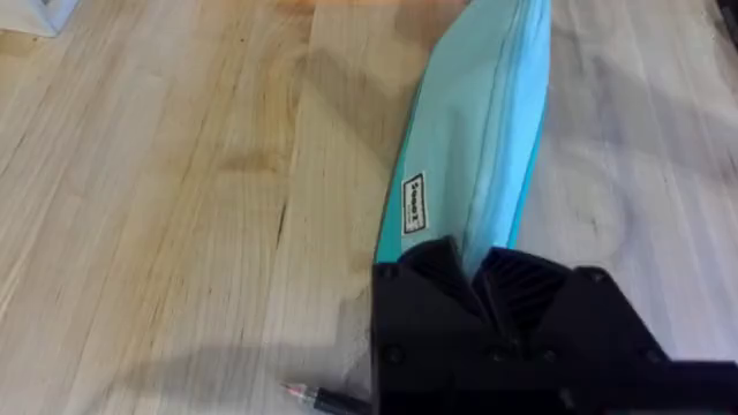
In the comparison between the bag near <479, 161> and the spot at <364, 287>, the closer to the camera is the bag near <479, 161>.
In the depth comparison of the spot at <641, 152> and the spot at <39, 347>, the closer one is the spot at <39, 347>.
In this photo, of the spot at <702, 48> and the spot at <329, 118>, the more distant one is the spot at <702, 48>.
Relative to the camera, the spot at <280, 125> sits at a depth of 29.4 centimeters.
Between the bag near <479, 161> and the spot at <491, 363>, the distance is 12.6 centimeters.
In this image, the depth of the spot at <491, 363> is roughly 9.7 centimeters.
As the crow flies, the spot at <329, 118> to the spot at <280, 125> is 3.5 centimeters.
